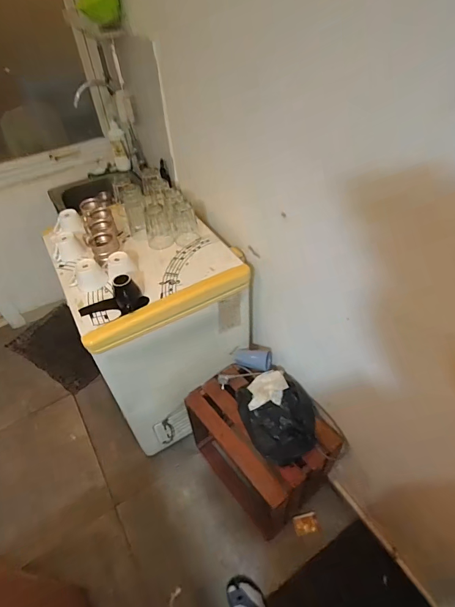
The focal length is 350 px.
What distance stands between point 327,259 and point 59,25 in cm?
153.7

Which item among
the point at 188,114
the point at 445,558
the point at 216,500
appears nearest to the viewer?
the point at 445,558

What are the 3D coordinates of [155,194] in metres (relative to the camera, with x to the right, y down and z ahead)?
(-0.249, -0.379, 1.220)

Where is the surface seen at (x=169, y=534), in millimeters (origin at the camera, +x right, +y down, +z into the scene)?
(-219, 874, 1331)

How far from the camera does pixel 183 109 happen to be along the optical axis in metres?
1.20

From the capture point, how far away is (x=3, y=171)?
169.3 cm

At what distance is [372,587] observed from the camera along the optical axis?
119.7cm

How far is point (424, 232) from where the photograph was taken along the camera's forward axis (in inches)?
29.89

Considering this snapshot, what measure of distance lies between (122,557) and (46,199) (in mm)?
1681

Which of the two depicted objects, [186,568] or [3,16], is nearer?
[186,568]

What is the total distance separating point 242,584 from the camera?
1188 mm

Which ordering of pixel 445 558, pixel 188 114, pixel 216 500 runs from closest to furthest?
pixel 445 558, pixel 188 114, pixel 216 500

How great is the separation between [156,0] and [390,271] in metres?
1.03

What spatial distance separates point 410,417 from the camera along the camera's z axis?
2.994ft

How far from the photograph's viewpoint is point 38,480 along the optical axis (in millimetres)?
1549

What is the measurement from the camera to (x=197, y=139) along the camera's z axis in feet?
4.00

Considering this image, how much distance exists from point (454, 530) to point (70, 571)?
1199mm

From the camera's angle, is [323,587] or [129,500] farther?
[129,500]

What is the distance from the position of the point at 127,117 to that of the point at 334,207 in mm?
996

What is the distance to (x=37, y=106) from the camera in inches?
64.02

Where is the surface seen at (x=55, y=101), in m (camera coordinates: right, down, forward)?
(-0.806, -0.949, 1.651)

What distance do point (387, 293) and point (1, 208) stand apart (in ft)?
6.04

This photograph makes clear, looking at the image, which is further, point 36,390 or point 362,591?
point 36,390
